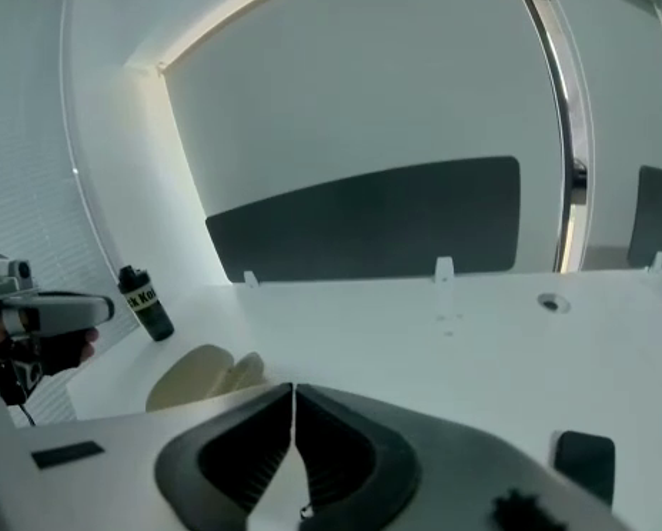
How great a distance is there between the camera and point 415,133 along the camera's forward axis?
52.7 centimetres

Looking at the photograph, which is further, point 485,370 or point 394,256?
point 394,256

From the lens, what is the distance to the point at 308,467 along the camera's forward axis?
0.083 metres

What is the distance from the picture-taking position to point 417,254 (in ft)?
1.538

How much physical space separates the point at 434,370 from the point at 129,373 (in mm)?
628

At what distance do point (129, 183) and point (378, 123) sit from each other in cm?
84.8

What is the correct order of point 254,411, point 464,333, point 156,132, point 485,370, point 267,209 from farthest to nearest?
point 156,132 > point 267,209 > point 464,333 > point 485,370 > point 254,411

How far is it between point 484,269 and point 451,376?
0.282m

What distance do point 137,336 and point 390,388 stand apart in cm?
72.8

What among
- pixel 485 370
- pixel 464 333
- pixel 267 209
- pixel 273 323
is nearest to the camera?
pixel 485 370

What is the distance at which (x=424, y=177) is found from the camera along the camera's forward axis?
39.7cm

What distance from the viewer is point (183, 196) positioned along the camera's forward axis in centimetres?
74.9

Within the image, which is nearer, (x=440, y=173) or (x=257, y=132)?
(x=440, y=173)

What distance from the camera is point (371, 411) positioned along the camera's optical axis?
0.077 metres

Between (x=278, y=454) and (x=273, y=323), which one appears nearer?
(x=278, y=454)

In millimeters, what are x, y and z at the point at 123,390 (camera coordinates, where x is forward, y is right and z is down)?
(288, -435, 267)

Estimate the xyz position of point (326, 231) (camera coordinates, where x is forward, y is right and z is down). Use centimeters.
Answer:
(50.9, -1.1, -8.0)

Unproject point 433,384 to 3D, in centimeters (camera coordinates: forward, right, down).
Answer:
(25.1, 13.7, 15.2)

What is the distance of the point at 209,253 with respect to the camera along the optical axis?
860mm

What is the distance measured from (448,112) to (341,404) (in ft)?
2.244

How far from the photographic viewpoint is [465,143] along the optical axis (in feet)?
1.644

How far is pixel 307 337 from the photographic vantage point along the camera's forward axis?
0.387 metres

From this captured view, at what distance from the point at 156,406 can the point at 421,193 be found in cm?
58.0
